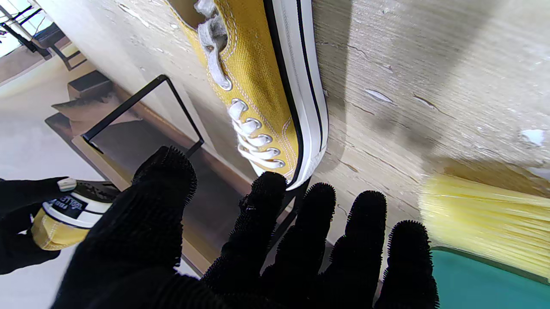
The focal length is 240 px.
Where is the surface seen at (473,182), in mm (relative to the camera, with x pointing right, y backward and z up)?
(121, -137, -11)

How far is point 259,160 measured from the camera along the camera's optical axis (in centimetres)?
20.6

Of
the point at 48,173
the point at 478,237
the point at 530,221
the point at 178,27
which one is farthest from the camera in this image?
the point at 48,173

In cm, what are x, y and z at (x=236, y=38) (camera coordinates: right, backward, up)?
(-1.5, -10.7, 5.7)

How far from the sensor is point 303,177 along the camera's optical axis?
21.2 cm

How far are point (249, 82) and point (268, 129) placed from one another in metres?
0.041

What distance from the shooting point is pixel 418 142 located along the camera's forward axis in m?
0.146

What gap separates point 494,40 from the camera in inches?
3.40

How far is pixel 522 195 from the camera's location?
4.81 inches

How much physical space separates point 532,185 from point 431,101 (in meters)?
0.067

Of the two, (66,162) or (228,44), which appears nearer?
(228,44)

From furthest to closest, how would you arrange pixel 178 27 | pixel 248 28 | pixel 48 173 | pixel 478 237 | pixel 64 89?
pixel 64 89 → pixel 48 173 → pixel 178 27 → pixel 478 237 → pixel 248 28

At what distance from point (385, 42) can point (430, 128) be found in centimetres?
5.6

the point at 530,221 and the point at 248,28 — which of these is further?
the point at 530,221

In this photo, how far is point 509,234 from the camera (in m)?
0.143

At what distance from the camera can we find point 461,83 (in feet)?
0.344

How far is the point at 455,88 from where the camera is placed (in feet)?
0.354

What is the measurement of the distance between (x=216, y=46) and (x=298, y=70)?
4.7 centimetres

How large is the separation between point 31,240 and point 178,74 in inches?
10.04

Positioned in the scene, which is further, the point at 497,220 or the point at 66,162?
the point at 66,162

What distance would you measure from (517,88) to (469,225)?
108 millimetres

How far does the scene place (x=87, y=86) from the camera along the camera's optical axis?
0.720 m

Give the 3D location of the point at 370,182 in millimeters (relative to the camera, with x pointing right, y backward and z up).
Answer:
(93, -216, -17)
